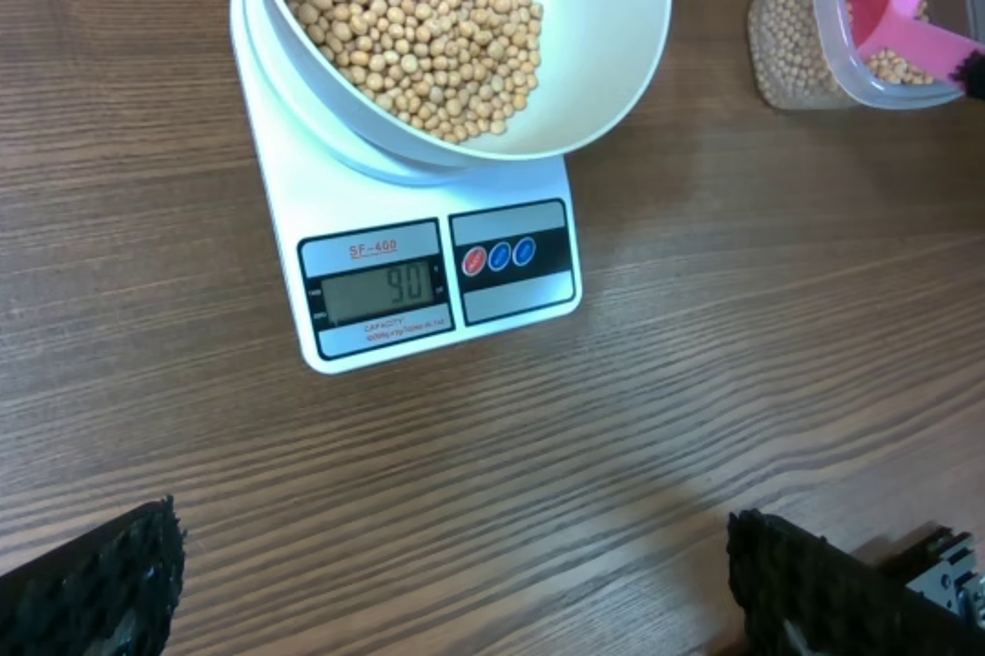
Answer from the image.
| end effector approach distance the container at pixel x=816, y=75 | 31.7 cm |
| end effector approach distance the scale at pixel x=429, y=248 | 20.0 cm |
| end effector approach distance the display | 18.4 cm |
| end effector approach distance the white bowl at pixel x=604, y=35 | 22.0 cm |
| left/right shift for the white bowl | Right 5.9 cm |
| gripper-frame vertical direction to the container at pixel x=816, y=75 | Up |
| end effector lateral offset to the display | Left 3.9 cm |
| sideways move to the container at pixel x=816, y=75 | Right 20.9 cm |
